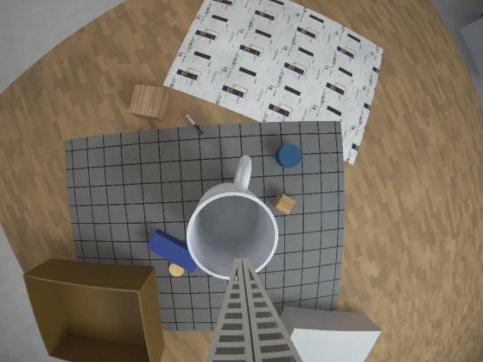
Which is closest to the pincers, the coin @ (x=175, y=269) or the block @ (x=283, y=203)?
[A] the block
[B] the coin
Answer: [A]
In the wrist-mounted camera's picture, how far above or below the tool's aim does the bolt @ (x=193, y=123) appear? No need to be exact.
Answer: up 2 cm
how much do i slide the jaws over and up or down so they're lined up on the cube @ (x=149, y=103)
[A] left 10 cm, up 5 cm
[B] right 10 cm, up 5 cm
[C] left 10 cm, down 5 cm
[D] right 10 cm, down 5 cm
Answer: [A]
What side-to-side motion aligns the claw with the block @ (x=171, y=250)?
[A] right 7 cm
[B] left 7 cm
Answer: [B]
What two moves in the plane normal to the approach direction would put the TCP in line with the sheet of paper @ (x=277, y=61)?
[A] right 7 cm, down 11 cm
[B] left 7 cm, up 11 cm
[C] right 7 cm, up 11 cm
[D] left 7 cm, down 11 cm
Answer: [C]
